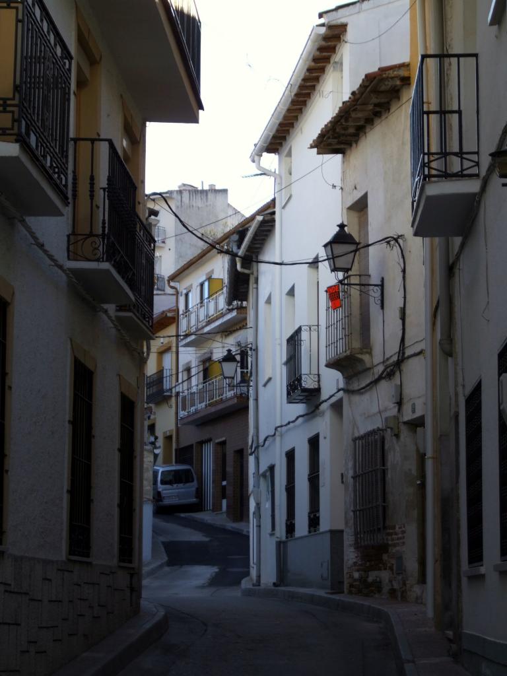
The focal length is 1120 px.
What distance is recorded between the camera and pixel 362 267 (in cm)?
1684

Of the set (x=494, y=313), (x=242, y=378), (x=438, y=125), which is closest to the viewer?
(x=494, y=313)

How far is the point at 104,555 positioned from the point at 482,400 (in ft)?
15.8

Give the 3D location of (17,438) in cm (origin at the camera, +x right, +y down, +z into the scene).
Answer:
(-167, 71, 793)

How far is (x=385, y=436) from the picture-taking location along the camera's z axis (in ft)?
49.2

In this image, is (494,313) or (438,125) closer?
(494,313)

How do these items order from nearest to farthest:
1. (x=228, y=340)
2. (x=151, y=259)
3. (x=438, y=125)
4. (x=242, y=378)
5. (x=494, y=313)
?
(x=494, y=313) → (x=438, y=125) → (x=151, y=259) → (x=242, y=378) → (x=228, y=340)

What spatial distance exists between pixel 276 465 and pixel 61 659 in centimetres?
1431

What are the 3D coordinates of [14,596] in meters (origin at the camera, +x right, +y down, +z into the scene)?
(-1.61, 1.74, 7.54)

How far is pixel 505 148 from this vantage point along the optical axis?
6.78m

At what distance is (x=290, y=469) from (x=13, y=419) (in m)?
14.4

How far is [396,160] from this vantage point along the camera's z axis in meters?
15.2

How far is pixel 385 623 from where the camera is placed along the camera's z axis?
1213 cm

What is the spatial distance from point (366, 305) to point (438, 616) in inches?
272

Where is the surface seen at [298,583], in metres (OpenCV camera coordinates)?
(0.80, 4.39, 20.08)

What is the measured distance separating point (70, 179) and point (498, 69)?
4.22m

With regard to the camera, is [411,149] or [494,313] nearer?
[494,313]

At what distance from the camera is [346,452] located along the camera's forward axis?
55.7 ft

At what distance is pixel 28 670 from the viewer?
7789 mm

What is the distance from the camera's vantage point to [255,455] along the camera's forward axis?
25516mm

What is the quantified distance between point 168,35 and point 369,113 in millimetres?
4980

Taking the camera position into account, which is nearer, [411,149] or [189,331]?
[411,149]

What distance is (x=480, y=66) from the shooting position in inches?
331
